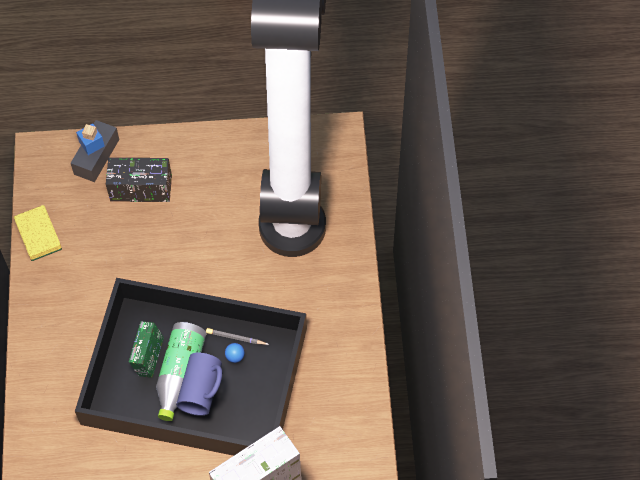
The straight-line distance between the sponge seen at (37, 233) and the spot at (204, 349) is 0.45 metres.
The direct distance between the spot at (27, 174) and the box seen at (146, 349) works out to 0.55 metres.
The distance between the lens and the sponge seen at (37, 233) is 3.10 metres.
The distance from the camera to the spot at (44, 242) is 3.09 metres.
The vector from the block seen at (97, 158) to the spot at (44, 242) has a length of 0.22 metres.
The camera sees the box seen at (146, 349) at a depth of 2.92 metres.
By my estimate, the spot at (221, 319) is 3.02 metres from the camera.
